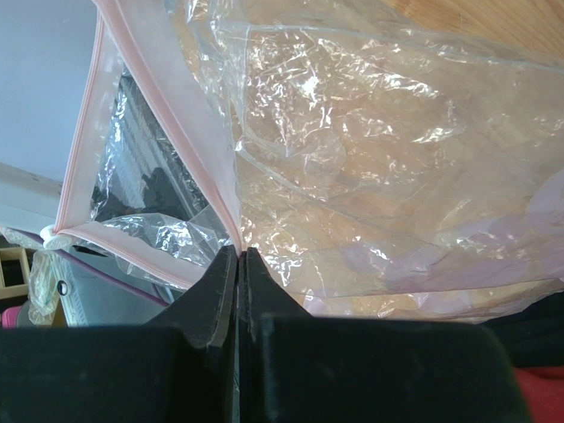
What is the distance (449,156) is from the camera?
11.14 inches

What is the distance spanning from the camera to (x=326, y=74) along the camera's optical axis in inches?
11.18

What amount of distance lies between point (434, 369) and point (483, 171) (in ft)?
0.910

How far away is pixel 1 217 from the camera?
0.348m

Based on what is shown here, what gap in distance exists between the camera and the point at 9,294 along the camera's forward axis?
3199 mm

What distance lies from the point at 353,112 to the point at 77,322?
82.6 cm

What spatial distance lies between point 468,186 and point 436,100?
6.4 centimetres

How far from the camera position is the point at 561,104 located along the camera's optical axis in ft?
0.850

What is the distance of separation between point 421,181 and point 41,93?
1.995ft

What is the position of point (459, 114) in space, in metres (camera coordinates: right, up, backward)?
(0.122, 0.068, -0.281)

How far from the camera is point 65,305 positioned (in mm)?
892

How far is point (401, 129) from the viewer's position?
11.25 inches

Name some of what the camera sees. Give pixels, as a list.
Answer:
- pale pink zipper (176, 134)

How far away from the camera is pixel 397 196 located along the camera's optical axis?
0.933 ft

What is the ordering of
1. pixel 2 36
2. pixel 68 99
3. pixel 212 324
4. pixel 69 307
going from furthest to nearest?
pixel 69 307, pixel 68 99, pixel 2 36, pixel 212 324

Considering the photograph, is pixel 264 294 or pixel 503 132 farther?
pixel 503 132

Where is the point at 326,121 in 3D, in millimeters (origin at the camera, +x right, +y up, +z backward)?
(32, 66, -286)
